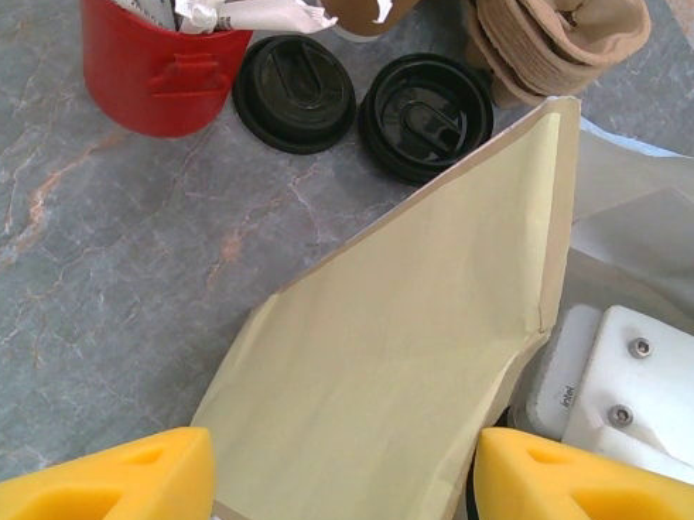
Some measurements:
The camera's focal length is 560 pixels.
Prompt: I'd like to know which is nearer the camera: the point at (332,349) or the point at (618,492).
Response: The nearer one is the point at (618,492).

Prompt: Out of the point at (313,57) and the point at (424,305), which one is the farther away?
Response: That would be the point at (313,57).

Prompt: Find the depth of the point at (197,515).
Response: The camera is 86 millimeters from the point at (197,515).

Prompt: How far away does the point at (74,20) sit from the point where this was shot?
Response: That's 347 millimeters.

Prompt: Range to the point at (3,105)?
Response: It's roughly 319 millimeters from the lens.

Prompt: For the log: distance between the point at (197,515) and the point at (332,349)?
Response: Around 83 millimeters.

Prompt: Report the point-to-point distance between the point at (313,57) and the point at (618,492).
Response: It comes to 365 millimeters.

